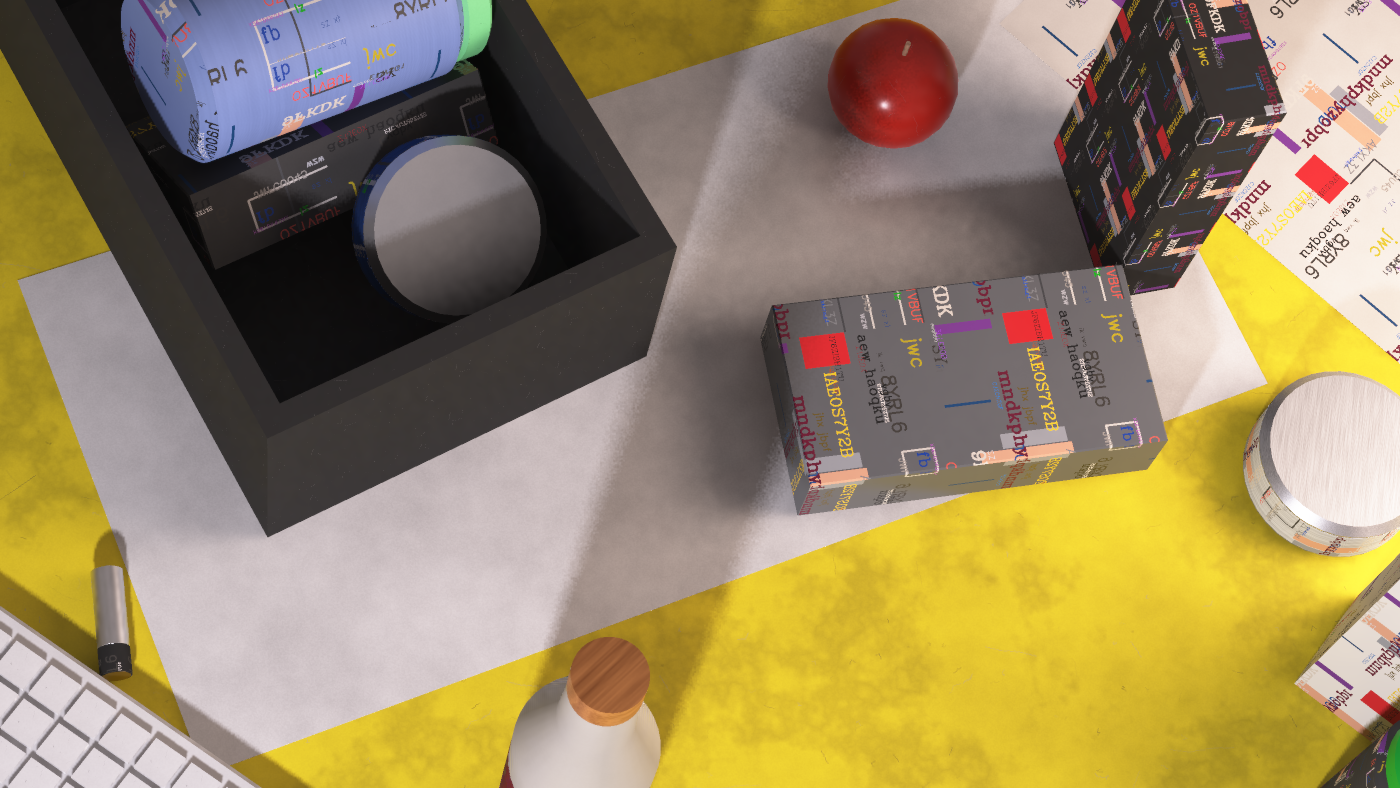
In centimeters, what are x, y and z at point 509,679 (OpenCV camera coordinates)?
(-8.6, 12.9, 137.1)

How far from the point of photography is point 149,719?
1.328 m

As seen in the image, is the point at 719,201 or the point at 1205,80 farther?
the point at 719,201

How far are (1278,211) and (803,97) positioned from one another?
0.803ft

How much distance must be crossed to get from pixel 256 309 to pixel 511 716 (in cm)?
22.9

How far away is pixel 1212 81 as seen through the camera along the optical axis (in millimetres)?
1327

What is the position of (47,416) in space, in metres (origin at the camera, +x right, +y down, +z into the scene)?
(-0.300, 0.010, 1.392)

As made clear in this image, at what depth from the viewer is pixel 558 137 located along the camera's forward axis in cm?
137.6

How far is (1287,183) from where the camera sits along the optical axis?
1525 mm

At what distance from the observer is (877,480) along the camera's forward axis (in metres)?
1.394

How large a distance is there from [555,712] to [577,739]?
20 mm

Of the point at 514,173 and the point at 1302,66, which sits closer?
the point at 514,173

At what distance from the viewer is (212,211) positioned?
1357 millimetres

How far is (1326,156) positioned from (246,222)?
0.549 m

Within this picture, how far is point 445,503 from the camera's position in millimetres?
1400

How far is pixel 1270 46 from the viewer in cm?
155.5

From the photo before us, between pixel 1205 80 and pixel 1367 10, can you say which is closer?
pixel 1205 80

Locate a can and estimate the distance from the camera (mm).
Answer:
(1328, 464), 1428 mm
